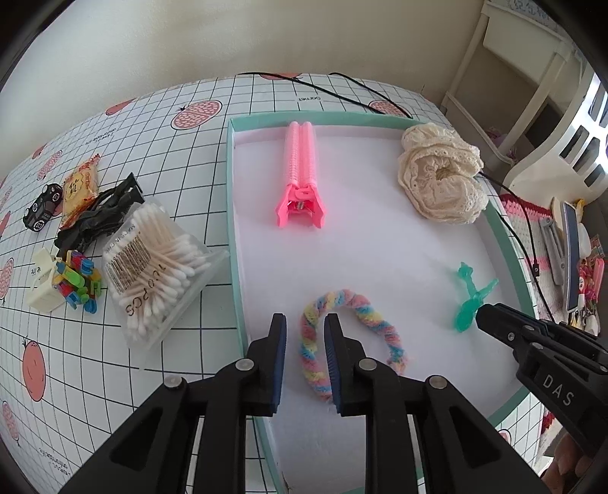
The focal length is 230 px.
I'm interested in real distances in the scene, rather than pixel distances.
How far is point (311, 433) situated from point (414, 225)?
174 mm

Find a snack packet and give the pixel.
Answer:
(80, 186)

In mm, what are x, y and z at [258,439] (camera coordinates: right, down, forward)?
(-28, 110, 112)

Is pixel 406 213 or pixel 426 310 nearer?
pixel 426 310

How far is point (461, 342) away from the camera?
0.470ft

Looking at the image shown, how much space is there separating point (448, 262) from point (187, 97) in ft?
1.273

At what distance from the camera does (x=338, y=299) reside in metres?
0.139

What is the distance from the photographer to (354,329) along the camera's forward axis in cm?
14.2

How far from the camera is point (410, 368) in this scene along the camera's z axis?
0.134 metres

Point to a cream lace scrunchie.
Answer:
(441, 173)

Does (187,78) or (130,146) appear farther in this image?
(187,78)

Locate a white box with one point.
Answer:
(47,292)

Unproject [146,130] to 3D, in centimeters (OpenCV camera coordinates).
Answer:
(-20.0, -16.7, 21.4)

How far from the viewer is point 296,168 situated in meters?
0.162

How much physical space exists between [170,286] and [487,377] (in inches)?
9.62

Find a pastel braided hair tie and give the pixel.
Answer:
(357, 304)

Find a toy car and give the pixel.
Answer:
[44,205]

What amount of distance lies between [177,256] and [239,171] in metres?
0.099

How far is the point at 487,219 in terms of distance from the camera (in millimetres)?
175

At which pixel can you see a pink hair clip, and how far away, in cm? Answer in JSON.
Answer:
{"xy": [301, 179], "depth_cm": 15.7}

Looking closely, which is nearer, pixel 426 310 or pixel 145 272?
pixel 145 272

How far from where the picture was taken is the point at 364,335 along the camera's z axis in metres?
0.141

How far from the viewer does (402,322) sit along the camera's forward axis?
0.480 ft
